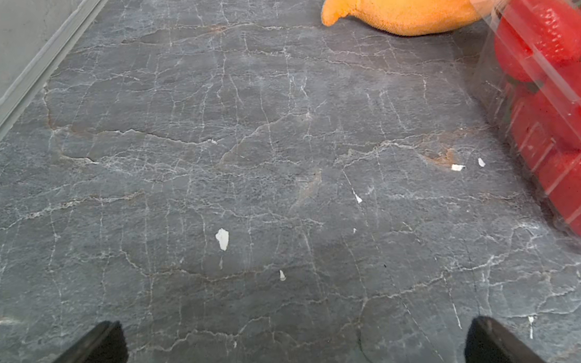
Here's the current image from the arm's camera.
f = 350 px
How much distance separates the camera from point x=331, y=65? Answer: Roughly 23.3 cm
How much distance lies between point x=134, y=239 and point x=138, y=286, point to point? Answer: Roughly 2.2 cm
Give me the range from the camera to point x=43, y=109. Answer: Roughly 22.4 cm
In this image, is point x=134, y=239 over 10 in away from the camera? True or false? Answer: False
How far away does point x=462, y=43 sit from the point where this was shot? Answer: Roughly 23.9 cm
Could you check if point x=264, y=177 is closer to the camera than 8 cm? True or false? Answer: False
